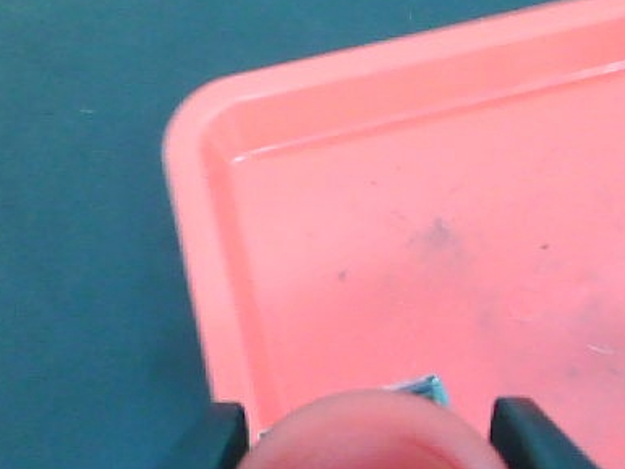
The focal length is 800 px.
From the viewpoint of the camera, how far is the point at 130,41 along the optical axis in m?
0.42

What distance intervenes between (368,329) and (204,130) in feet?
0.37

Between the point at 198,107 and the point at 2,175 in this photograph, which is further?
the point at 2,175

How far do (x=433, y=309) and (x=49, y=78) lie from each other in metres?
0.22

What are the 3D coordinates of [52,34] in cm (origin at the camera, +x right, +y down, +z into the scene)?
(-13.1, -10.1, 42.3)

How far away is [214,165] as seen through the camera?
37.1 centimetres

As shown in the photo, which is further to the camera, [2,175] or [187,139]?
[2,175]

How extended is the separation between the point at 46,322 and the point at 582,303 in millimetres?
234

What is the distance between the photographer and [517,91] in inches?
15.27

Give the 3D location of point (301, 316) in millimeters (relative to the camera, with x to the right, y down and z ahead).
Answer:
(-4, 36, 349)

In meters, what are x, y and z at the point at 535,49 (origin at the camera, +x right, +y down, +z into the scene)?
(0.105, -0.088, 0.375)

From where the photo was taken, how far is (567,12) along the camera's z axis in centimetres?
37.3

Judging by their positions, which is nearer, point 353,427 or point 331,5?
point 353,427

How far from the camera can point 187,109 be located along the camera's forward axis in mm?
361

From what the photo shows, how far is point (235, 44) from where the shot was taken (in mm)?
413

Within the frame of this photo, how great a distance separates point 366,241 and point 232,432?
0.26 meters

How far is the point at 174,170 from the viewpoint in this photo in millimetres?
348

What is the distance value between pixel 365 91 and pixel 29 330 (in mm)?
183

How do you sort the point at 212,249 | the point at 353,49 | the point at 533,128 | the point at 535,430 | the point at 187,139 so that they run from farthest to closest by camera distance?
the point at 353,49, the point at 533,128, the point at 187,139, the point at 212,249, the point at 535,430

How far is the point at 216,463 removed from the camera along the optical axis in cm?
9.7

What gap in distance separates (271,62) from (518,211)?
0.14m

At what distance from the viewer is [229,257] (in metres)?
0.35

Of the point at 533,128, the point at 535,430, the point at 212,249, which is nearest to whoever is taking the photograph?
the point at 535,430
